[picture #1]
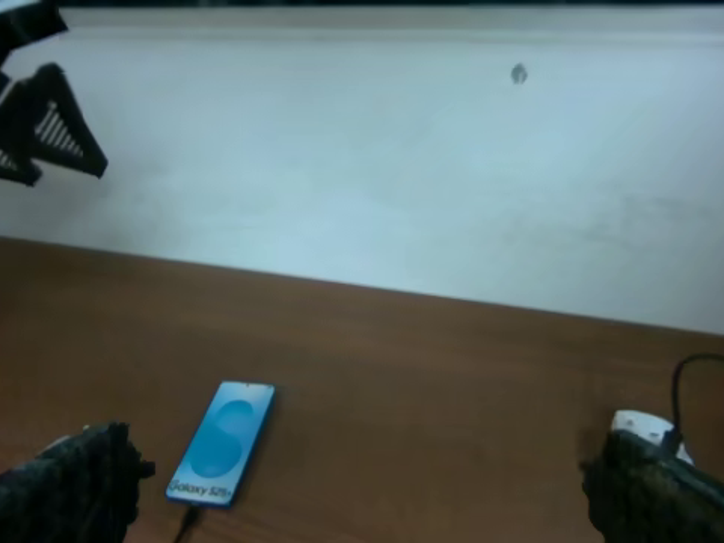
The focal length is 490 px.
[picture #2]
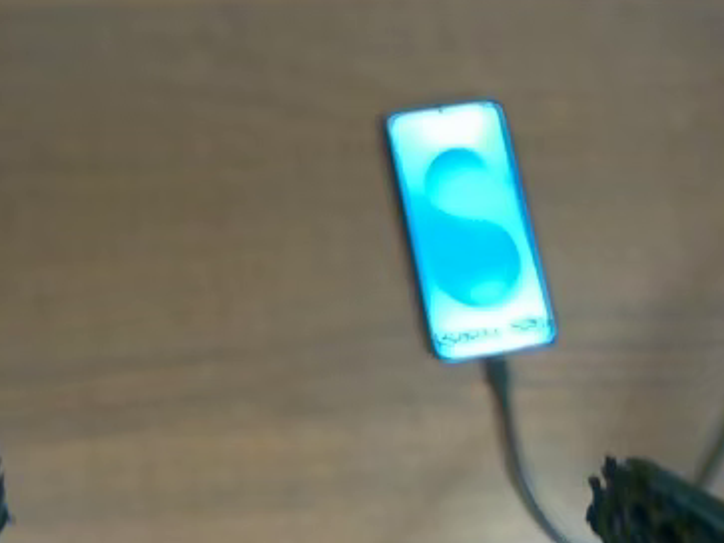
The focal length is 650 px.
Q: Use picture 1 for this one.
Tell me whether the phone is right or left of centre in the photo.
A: left
